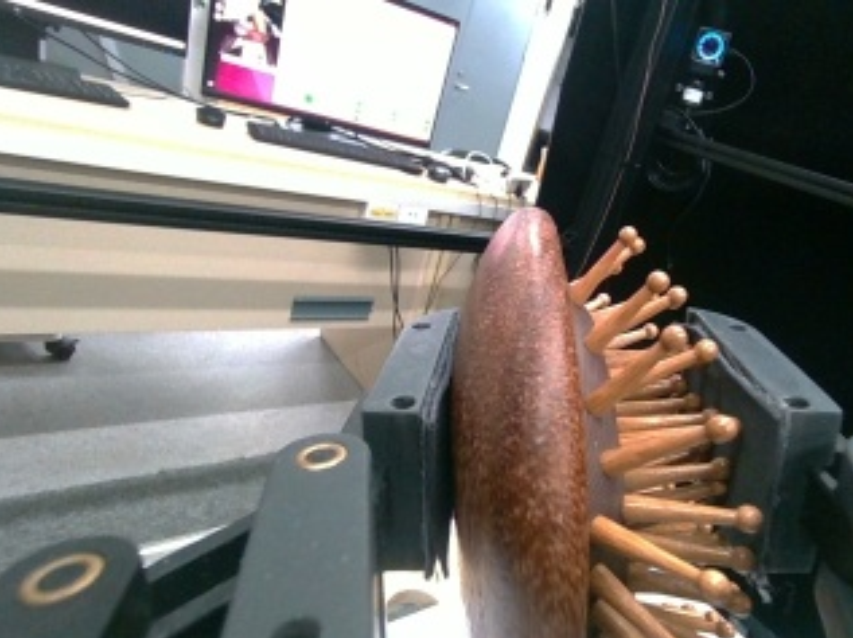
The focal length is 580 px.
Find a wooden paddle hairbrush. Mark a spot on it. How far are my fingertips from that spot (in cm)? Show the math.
Where the fingertips would meet: at (568, 356), depth: about 11.2 cm
Wooden paddle hairbrush: at (579, 507), depth: about 6.9 cm
Ahead = object depth - fingertip depth = 6.9 - 11.2 = -4.3 cm
Right of the fingertips: about -0.3 cm
Down from the fingertips: about 1.5 cm
Distance = sqrt(ahead^2 + right^2 + down^2) = sqrt((-4.3)^2 + (-0.3)^2 + 1.5^2) = 4.6 cm
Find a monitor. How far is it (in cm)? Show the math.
Location: (329, 60)
Edges: (208, 32), (445, 80)
Size in the image = sqrt((445 - 208)^2 + (80 - 32)^2) = 242 px
Physical size: about 60.5 cm
Distance = focal length * physical size / size in the image = 580 * 60.5 / 242 = 145.0 cm
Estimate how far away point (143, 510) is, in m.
1.194
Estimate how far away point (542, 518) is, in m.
0.067
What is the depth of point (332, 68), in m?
1.505
